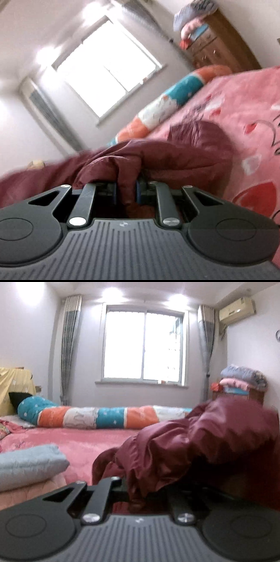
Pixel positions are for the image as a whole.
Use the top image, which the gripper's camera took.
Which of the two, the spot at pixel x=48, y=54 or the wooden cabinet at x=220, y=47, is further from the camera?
the spot at pixel x=48, y=54
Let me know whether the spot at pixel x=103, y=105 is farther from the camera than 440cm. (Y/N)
N
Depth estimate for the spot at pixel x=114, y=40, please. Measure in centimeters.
232.2cm
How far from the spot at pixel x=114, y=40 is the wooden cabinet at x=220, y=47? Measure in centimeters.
177.3cm
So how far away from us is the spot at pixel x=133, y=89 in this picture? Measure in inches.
92.4in
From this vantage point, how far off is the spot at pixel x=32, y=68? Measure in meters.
2.239m
